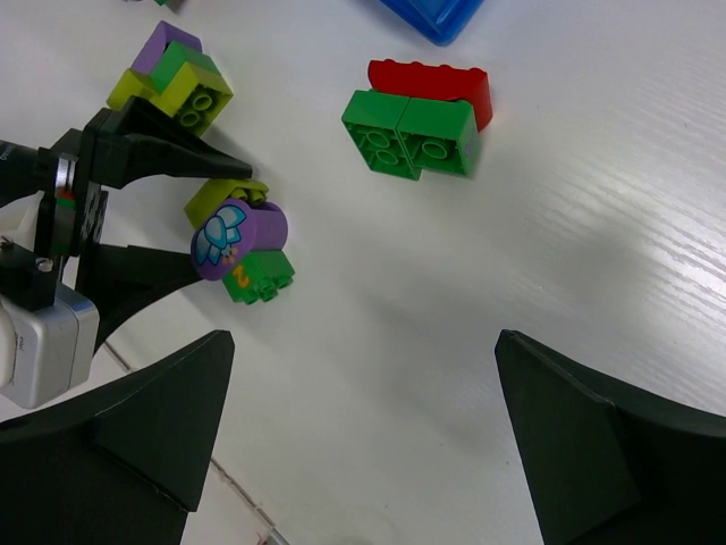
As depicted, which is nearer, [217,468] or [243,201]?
[243,201]

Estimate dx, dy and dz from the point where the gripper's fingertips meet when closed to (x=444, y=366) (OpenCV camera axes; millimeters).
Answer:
(44, 28, 104)

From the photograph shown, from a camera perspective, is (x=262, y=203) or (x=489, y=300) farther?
(x=262, y=203)

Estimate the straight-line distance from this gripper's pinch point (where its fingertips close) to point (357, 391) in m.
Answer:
0.140

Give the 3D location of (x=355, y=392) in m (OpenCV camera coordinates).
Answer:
(-0.010, 0.072, 0.281)

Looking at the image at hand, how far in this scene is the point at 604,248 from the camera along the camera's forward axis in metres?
0.212

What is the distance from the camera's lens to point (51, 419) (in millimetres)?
79

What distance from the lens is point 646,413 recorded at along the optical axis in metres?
0.078

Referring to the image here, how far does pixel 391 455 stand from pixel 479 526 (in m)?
0.062

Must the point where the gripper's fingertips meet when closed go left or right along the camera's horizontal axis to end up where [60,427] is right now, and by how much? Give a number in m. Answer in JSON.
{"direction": "left", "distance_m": 0.049}

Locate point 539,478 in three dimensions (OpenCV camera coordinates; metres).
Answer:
(0.044, 0.052, 0.115)

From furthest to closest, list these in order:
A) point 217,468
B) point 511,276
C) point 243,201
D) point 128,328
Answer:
point 128,328, point 217,468, point 243,201, point 511,276

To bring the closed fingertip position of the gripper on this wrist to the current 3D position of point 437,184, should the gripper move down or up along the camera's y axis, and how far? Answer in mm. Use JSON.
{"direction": "up", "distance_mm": 73}

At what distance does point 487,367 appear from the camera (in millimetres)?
242

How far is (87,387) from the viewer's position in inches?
16.28

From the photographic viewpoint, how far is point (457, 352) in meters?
0.249

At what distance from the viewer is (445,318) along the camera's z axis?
25.1cm

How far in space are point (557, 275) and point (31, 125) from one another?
0.500 metres

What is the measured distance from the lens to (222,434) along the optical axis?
33.9cm

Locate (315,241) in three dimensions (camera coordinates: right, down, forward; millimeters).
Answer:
(-36, -24, 288)

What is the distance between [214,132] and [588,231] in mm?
257

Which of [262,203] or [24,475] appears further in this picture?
[262,203]

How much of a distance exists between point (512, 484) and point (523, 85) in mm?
209

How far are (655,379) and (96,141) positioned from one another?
0.888 feet

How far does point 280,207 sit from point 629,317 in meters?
0.213

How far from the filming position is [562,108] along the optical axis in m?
0.216

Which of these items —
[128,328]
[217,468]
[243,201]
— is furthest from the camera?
[128,328]
